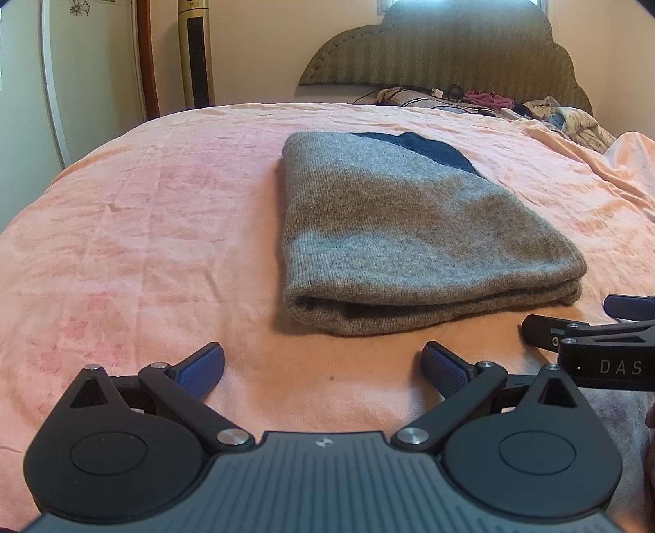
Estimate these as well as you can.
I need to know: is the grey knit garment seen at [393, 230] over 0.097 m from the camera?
Yes.
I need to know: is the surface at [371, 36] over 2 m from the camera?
No.
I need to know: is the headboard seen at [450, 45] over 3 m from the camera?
No.
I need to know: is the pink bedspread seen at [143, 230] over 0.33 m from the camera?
No.
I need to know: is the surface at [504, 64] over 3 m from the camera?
No.
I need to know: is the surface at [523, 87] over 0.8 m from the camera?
Yes.
